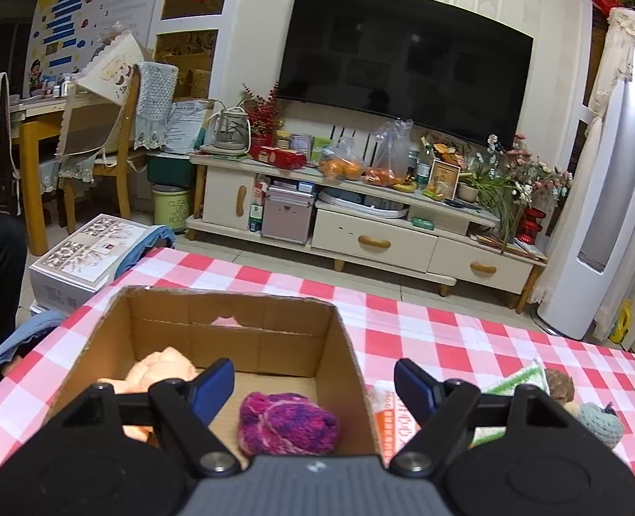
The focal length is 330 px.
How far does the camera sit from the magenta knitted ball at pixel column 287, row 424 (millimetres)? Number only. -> 215
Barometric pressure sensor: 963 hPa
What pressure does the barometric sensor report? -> 963 hPa
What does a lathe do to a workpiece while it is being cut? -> A lathe spins the workpiece against a cutting tool.
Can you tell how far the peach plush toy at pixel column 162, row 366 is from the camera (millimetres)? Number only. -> 234
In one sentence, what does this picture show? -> A black two-fingered gripper is held over an open box of soft items on a checked table, in a living room with a TV and a long low cabinet.
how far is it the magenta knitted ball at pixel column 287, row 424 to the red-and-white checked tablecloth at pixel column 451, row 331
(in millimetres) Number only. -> 339
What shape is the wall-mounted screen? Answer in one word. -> Rectangular
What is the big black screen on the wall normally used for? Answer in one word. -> Watching
